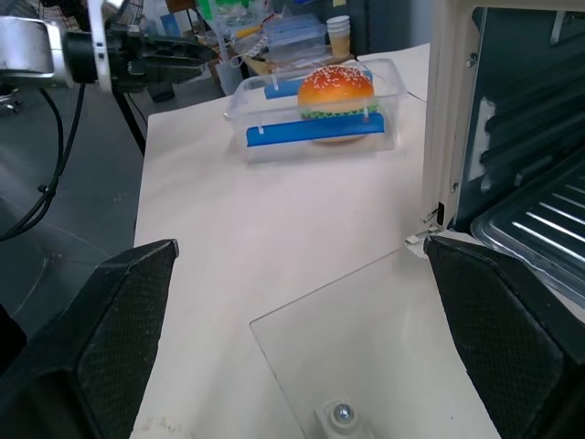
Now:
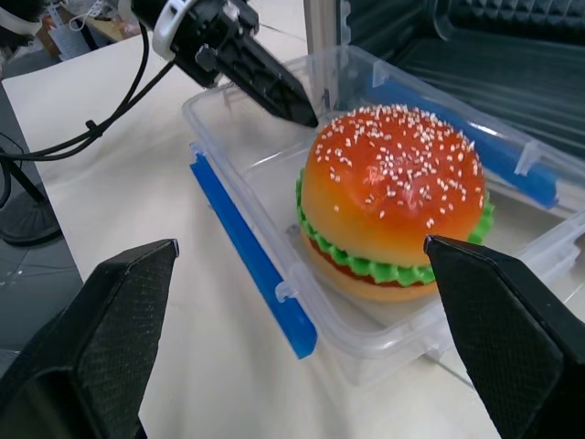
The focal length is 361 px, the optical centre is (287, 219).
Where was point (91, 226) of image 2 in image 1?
hidden
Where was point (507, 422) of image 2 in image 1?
on the gripper
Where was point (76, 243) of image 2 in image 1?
hidden
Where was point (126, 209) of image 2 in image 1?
[191, 284]
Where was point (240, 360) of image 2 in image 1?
out of view
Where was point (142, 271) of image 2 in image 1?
on the gripper
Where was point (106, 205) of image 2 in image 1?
[176, 271]
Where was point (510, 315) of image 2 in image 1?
on the gripper
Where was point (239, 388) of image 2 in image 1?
out of view
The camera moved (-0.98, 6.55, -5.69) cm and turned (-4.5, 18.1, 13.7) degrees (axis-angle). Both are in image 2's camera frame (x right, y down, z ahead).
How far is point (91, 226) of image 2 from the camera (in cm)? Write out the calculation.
In image 1: hidden, so can't triangulate
Depth ~ 30.0 cm
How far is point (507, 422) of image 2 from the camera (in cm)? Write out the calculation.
In image 1: it moves with the camera, so can't triangulate
Depth ~ 6.6 cm
